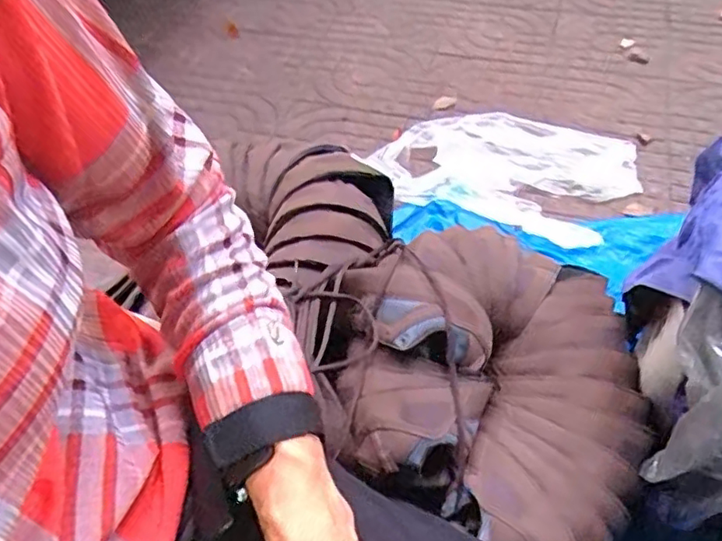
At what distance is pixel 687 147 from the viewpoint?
1152mm

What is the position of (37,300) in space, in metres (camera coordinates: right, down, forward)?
(-0.109, 0.010, 0.203)

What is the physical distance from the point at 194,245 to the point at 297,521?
5.71 inches

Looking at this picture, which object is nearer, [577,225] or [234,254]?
[234,254]

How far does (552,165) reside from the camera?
3.544 ft

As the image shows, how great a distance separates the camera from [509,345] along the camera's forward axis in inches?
27.87

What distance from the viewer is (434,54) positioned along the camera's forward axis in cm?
140.7

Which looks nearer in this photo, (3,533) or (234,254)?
(3,533)

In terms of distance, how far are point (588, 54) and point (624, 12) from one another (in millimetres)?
255

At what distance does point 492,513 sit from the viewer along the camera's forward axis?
1.881ft

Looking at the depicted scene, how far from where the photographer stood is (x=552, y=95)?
4.403 feet

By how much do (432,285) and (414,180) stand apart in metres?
0.470

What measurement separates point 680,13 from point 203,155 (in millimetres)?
1638

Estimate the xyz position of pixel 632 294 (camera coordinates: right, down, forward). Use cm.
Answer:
(32.5, 2.9, 71.7)

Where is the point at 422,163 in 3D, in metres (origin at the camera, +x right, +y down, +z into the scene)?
(0.112, -0.195, 1.096)

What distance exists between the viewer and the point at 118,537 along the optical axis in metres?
0.302

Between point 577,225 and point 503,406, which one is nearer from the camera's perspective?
point 503,406

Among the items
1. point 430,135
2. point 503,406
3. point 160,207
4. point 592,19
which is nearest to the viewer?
point 160,207

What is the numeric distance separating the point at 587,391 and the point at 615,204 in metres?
0.521

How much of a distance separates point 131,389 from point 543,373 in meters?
0.459

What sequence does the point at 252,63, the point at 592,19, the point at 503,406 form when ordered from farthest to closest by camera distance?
the point at 592,19
the point at 252,63
the point at 503,406

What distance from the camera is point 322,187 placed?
80.9cm

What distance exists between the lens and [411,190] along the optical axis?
105.5 centimetres
